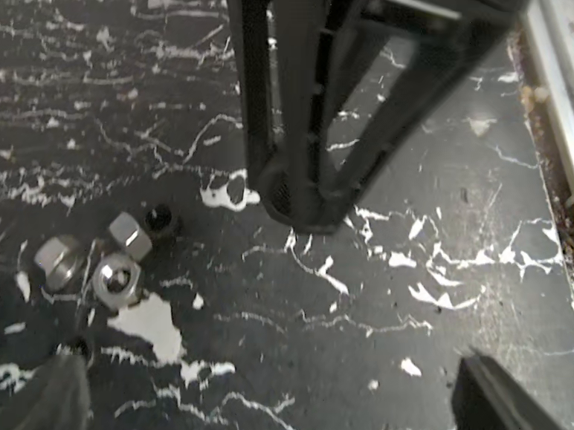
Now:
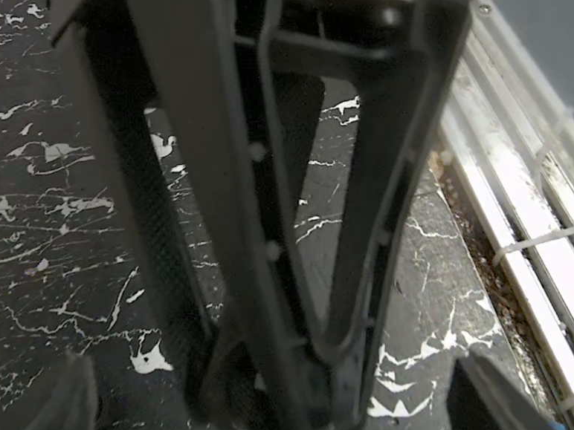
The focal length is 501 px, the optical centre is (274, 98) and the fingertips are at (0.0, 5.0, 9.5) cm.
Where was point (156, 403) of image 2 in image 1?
[217, 232]
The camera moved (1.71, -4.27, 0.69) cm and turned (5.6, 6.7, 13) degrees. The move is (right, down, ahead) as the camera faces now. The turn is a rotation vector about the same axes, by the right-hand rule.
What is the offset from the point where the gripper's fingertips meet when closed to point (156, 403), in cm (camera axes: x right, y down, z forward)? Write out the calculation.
In image 1: (217, 232)
Lens distortion: small, but non-square pixels can throw off triangulation
Depth by eye ≈ 26.0 cm
Right of the camera ≈ -6.1 cm
Down from the camera ≈ 14.9 cm
From the fingertips = (right, down, depth) - fingertips = (-6.1, 14.9, 26.0) - (0.0, 5.0, 9.5) = (-6.1, 9.9, 16.5) cm
Is that point where the fingertips would close? no
